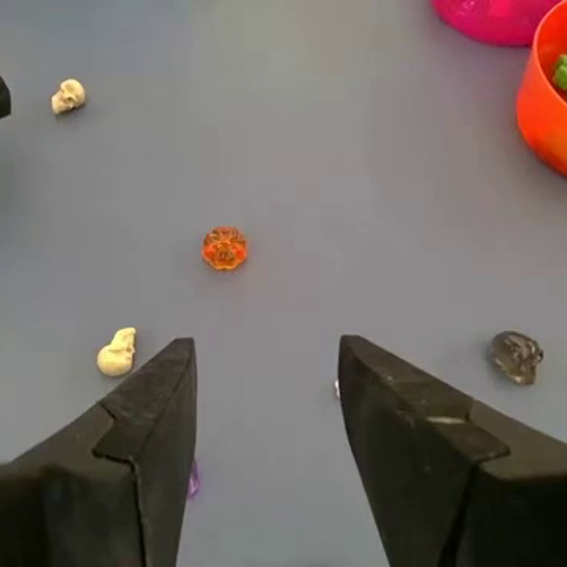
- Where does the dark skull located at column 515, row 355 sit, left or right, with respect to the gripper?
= right
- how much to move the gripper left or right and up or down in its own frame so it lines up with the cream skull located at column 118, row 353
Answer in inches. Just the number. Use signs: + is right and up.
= -2.2, -2.4
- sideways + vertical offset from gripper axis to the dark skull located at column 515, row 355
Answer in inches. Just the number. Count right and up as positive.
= 4.9, -2.2
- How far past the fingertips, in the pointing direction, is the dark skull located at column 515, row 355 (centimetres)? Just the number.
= 10.7
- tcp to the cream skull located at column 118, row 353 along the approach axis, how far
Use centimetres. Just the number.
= 11.7
